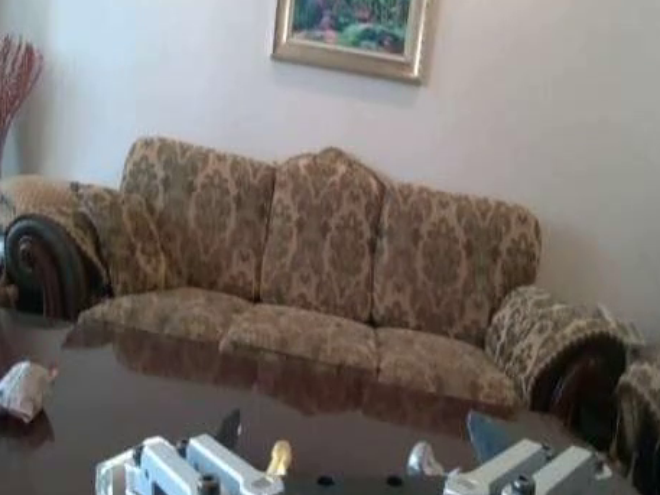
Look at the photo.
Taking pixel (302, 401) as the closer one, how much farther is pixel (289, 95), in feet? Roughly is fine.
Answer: About 5 feet.
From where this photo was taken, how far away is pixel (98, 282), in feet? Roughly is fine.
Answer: That's 6 feet.
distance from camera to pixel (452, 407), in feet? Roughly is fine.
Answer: Roughly 4 feet.
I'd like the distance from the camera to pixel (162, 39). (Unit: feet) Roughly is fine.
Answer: I'd estimate 8 feet.
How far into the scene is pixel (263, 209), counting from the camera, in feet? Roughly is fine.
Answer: That's 7 feet.
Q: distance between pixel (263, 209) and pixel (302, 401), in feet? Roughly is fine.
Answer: I'd say 4 feet.
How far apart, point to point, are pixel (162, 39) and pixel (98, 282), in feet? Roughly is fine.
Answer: Straight line: 4 feet.
